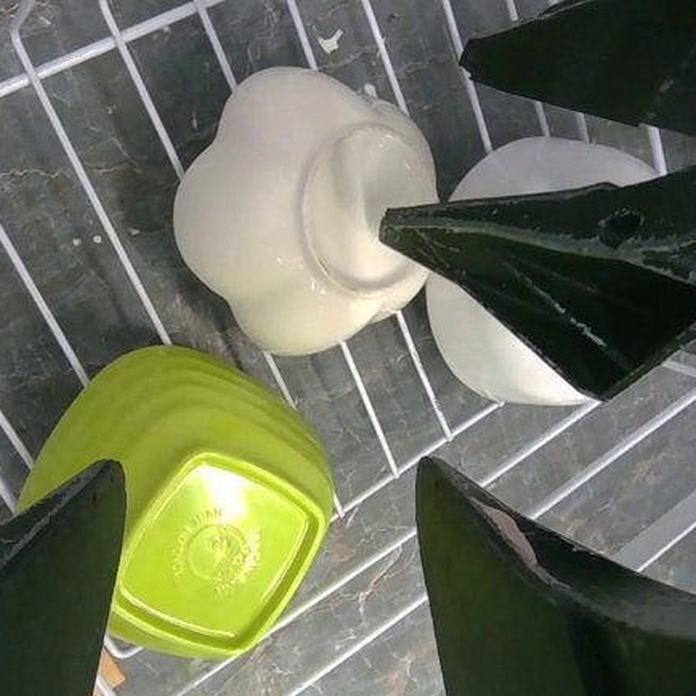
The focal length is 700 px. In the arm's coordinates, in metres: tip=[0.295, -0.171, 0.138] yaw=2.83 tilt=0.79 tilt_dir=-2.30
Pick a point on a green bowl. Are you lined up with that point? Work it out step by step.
Green bowl: at (220, 453)
Where the gripper would land if lowered vertically: (190, 417)
Offset right in the picture ≈ 0.007 m
Offset up in the picture ≈ -0.009 m
Picture right, in the arm's axes = (cos(yaw), sin(yaw)) = (cos(2.83), sin(2.83)) = (-0.952, 0.307)
Picture up, in the arm's axes = (-sin(yaw), cos(yaw)) = (-0.307, -0.952)
Move = offset right * picture right + offset up * picture up = 0.007 * (-0.952, 0.307) + (-0.009) * (-0.307, -0.952) = (-0.004, 0.011) m
Goal = tip + move = (0.295, -0.171) + (-0.004, 0.011) = (0.291, -0.160) m
Distance to move = sqrt((-0.004)^2 + 0.011^2) = 0.012 m
Lined up (within 0.02 m)? 0.012 < 0.02, so yes
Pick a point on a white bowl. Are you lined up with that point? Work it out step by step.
White bowl: at (531, 167)
Where the gripper would land if lowered vertically: (190, 417)
Offset right in the picture ≈ 0.135 m
Offset up in the picture ≈ 0.079 m
Picture right, in the arm's axes = (cos(yaw), sin(yaw)) = (cos(2.83), sin(2.83)) = (-0.952, 0.307)
Picture up, in the arm's axes = (-sin(yaw), cos(yaw)) = (-0.307, -0.952)
Move = offset right * picture right + offset up * picture up = 0.135 * (-0.952, 0.307) + 0.079 * (-0.307, -0.952) = (-0.153, -0.034) m
Goal = tip + move = (0.295, -0.171) + (-0.153, -0.034) = (0.142, -0.205) m
Distance to move = sqrt((-0.153)^2 + (-0.034)^2) = 0.157 m
Lined up (within 0.02 m)? 0.157 >= 0.02, so no
